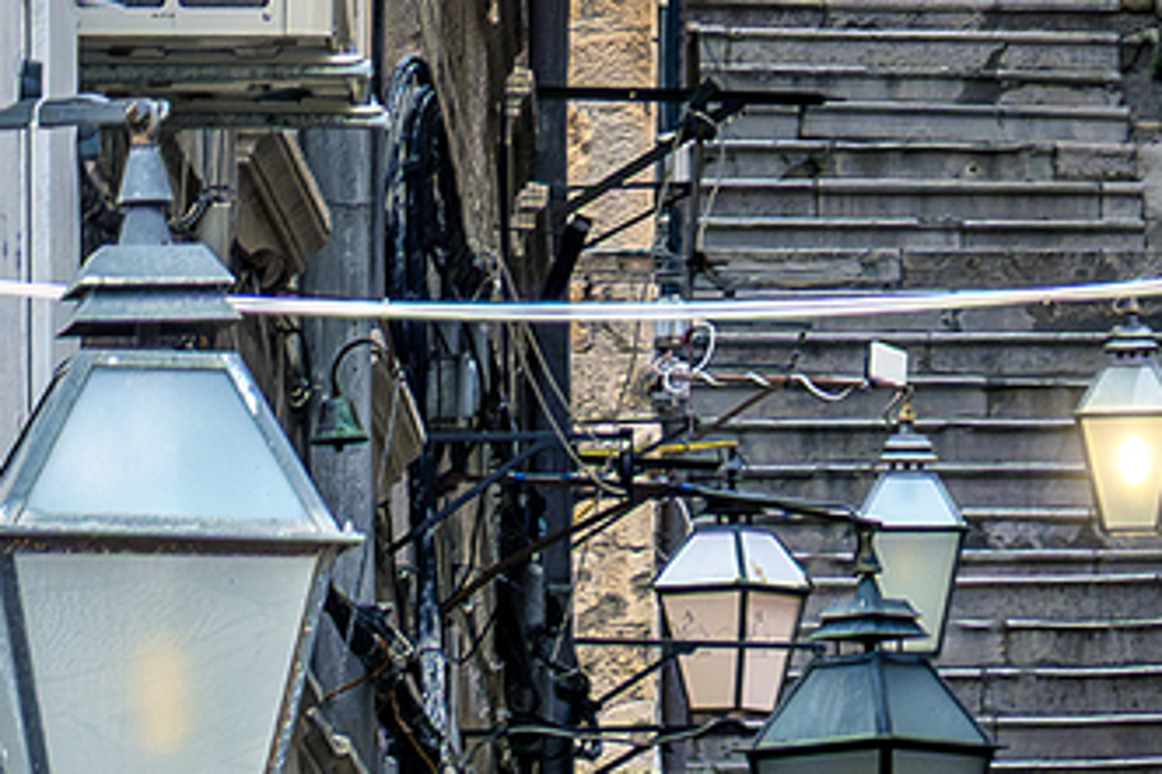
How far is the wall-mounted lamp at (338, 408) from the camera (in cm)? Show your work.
Opposite edges: (350, 339), (340, 450)
True span ≈ 17.9 cm
Apparent span = √((350 - 340)² + (450 - 339)²) = 111 px
Focal length ≈ 11230 px
Distance from the camera = focal length · true span / apparent span = 11230 · 17.9 / 111 = 1811.0 cm
